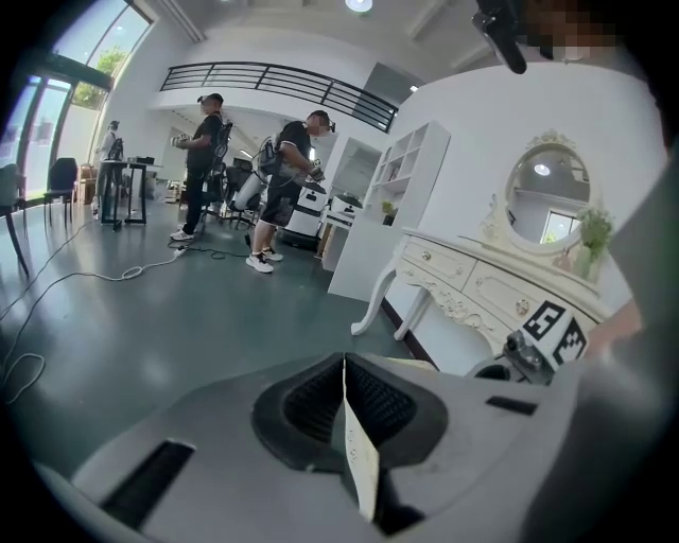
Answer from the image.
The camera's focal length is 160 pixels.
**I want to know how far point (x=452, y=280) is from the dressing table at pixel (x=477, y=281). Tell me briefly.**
Looks like 4 inches.

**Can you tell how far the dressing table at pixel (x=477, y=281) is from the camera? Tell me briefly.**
The depth is 16 inches.

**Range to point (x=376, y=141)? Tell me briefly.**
Close to 109 inches.

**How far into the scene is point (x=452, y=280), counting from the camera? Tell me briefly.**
Its depth is about 19 inches.

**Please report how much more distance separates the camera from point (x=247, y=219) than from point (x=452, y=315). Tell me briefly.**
by 97 inches

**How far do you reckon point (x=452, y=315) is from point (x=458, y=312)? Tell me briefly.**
Roughly 1 inch.

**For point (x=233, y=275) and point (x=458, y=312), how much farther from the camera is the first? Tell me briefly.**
Around 29 inches deeper.

